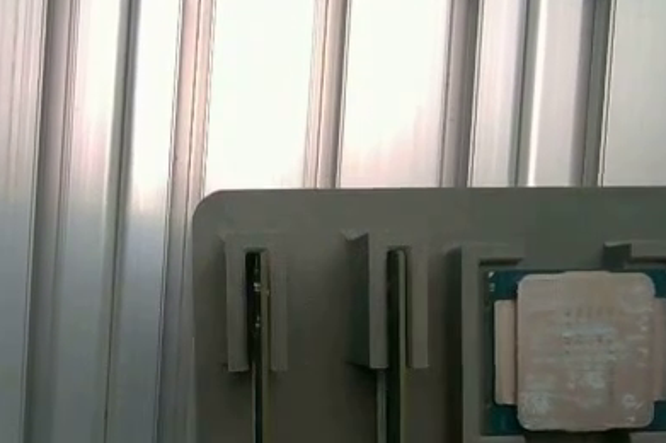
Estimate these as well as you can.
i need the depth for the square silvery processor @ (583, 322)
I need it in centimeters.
about 18.0cm
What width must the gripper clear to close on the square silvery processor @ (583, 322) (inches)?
about 1.5in
